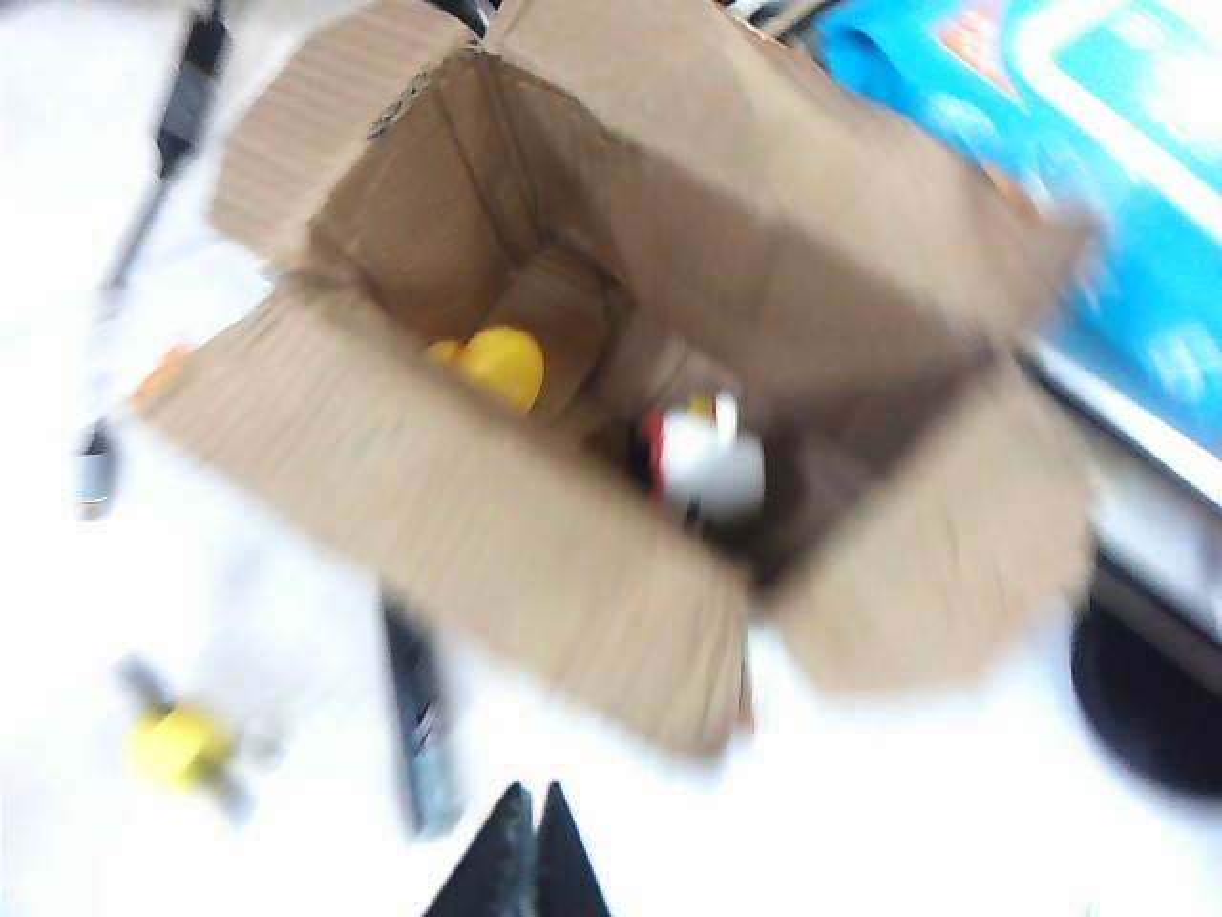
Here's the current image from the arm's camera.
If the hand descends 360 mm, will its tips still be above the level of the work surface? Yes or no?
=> no
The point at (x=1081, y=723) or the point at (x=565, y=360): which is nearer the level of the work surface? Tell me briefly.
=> The one that's lower is the point at (x=1081, y=723).
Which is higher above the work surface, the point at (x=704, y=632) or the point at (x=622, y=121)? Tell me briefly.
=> Of the point at (x=704, y=632) and the point at (x=622, y=121), the point at (x=622, y=121) is higher.
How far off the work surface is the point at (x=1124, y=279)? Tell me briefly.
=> Measured up from the work surface, the point at (x=1124, y=279) is at 147 mm.
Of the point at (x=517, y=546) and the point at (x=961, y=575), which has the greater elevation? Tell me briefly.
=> The one that's higher is the point at (x=961, y=575).
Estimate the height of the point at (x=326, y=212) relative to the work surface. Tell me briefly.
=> The point at (x=326, y=212) is 128 mm above the work surface.
